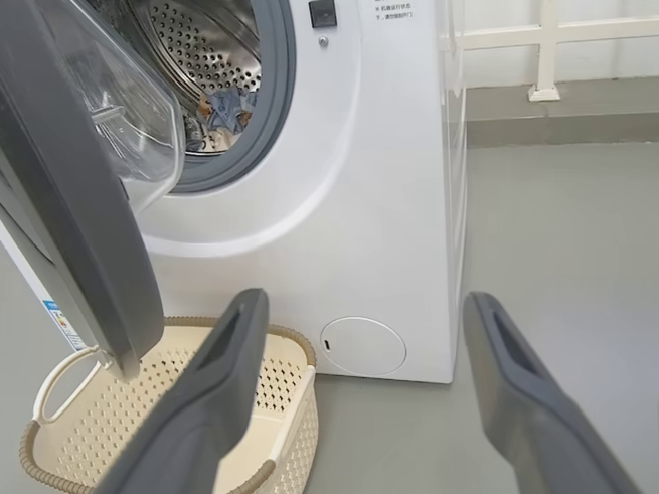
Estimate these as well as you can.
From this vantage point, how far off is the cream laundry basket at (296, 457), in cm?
The camera is 46.3cm from the cream laundry basket at (296, 457).
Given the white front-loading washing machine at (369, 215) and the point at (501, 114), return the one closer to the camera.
That's the white front-loading washing machine at (369, 215).
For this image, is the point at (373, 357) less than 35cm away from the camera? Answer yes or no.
no
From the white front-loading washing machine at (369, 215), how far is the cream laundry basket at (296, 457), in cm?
23.4cm or so.
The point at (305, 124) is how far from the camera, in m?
Estimated at 0.455m.
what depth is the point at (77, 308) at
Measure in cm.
Its depth is about 23.6cm.
